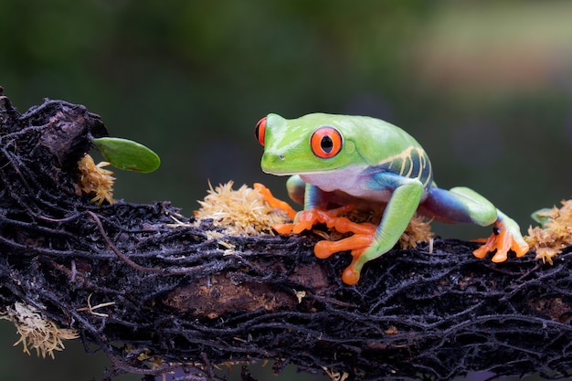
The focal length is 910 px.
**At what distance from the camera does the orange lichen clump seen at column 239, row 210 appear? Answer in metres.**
0.195

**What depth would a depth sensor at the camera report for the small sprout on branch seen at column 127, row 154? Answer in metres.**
0.192

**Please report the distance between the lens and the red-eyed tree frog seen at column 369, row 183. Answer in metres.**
0.193

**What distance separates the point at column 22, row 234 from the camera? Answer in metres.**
0.178

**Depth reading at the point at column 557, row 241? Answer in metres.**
0.196

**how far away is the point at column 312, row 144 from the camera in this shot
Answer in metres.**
0.179

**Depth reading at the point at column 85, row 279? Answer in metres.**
0.177

